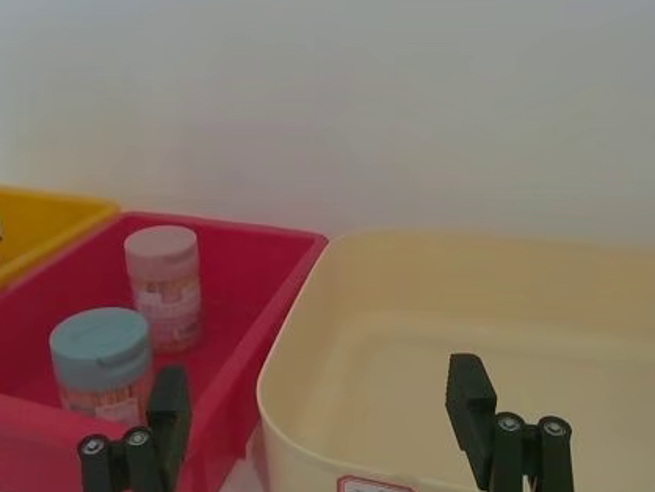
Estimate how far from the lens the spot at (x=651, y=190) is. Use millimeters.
445
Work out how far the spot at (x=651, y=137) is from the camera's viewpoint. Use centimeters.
43.1
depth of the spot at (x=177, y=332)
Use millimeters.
423
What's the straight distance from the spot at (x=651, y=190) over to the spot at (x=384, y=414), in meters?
0.249
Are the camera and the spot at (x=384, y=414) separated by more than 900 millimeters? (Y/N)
N.
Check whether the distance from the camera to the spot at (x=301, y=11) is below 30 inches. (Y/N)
Y.
